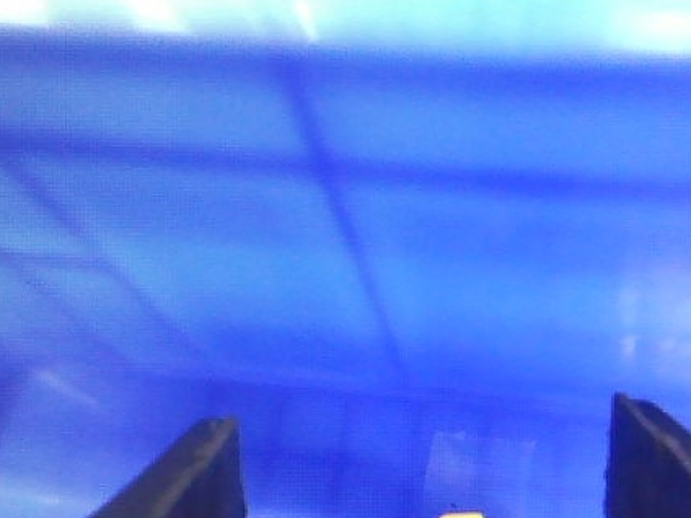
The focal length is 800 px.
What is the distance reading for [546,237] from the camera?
163 mm

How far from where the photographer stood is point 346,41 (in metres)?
0.13

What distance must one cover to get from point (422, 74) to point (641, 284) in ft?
0.26

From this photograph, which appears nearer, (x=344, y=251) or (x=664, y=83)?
(x=664, y=83)

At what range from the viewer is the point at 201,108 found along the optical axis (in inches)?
5.79

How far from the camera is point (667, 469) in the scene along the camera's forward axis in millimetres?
91

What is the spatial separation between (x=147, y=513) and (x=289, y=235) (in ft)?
0.33

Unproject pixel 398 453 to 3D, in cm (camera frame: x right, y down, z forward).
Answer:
(1.7, 6.2, 25.7)

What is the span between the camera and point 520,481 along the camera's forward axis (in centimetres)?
24.7

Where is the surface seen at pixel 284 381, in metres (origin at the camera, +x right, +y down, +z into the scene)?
(-0.020, 0.041, 0.271)

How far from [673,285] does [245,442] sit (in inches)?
5.95

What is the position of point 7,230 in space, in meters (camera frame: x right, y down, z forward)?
(-0.083, -0.007, 0.207)

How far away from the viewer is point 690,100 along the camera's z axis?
0.12 m

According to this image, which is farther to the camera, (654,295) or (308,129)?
(654,295)

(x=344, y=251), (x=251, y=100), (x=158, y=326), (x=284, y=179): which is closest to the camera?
(x=251, y=100)

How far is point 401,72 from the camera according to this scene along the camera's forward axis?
129 mm

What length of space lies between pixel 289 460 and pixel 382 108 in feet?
0.51

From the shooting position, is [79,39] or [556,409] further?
[556,409]

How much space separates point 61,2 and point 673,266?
12.8 centimetres

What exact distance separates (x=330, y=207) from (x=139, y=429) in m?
0.14

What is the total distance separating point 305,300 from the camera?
213mm

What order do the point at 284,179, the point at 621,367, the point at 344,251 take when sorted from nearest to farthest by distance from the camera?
the point at 284,179 < the point at 344,251 < the point at 621,367

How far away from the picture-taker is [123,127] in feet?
0.52
